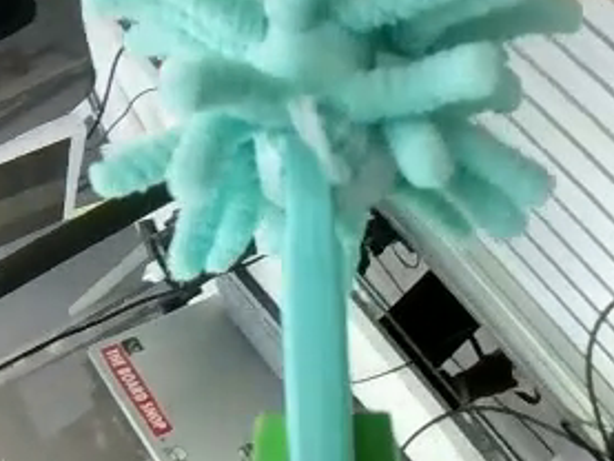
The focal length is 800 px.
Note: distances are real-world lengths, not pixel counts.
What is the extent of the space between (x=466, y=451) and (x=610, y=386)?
173 mm

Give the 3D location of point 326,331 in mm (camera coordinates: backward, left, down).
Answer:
(-115, -3, 14)

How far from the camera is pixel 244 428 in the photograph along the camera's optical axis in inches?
39.72

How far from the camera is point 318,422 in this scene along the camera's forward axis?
112mm

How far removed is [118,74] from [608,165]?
660 mm

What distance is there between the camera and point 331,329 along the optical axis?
115mm

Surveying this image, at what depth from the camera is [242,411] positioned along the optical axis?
102.8 centimetres

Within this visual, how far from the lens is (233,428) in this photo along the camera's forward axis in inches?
39.54

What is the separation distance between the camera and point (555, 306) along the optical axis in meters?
0.640

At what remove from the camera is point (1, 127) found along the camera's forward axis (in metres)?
3.778

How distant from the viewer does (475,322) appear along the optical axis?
0.784 metres

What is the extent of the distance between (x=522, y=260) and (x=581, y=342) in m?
0.085

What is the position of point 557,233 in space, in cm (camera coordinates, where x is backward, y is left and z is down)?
(-59.8, -19.2, 0.1)

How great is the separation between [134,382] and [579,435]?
572 mm

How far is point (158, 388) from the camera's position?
1015 millimetres

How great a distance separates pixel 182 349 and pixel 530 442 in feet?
1.654

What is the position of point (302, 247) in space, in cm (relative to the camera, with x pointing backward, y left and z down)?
(-11.7, 0.1, 0.2)
